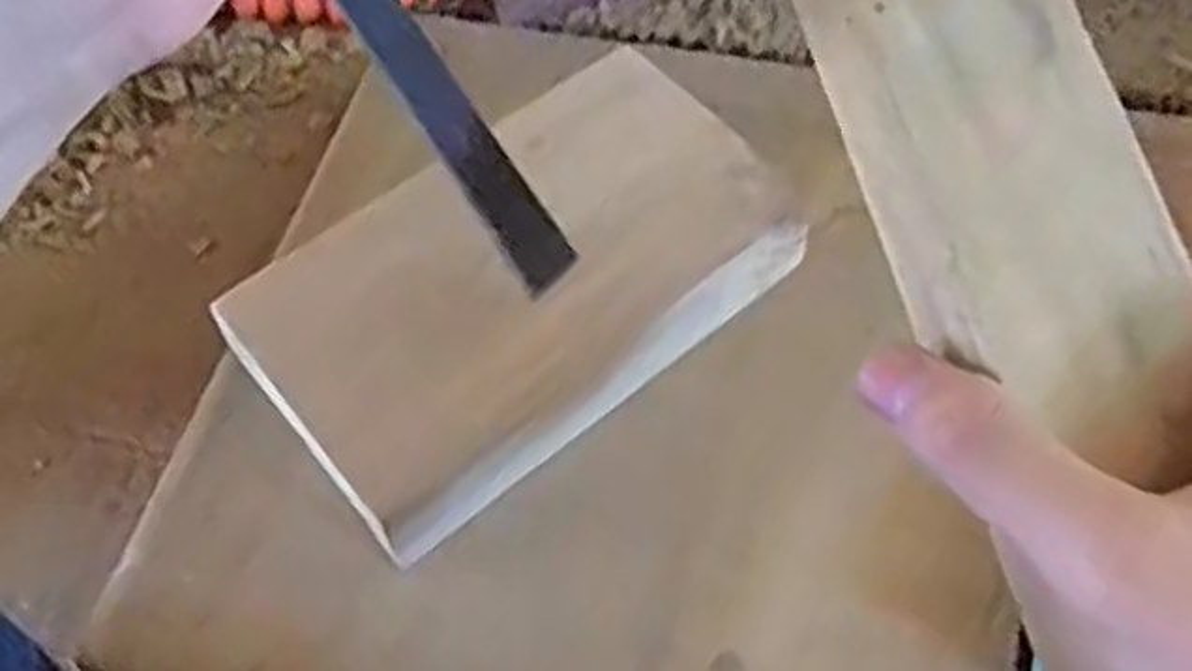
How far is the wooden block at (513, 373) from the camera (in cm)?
39.5
